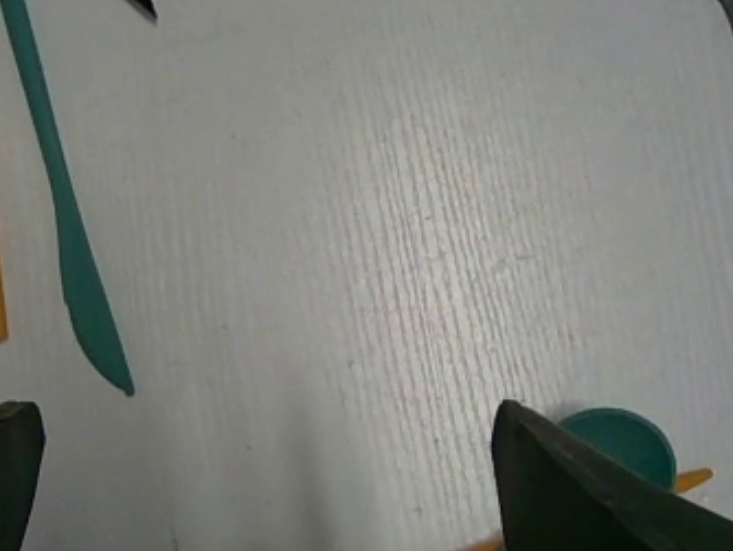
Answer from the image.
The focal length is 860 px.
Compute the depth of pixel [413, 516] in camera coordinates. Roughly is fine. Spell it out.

Eleven inches

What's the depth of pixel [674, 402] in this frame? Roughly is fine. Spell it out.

Twelve inches

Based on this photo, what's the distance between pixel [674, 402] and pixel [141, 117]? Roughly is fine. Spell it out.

Eight inches

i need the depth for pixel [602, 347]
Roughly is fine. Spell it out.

Twelve inches

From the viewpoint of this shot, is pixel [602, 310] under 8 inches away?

No

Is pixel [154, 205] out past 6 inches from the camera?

Yes

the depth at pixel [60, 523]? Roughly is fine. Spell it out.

Eleven inches

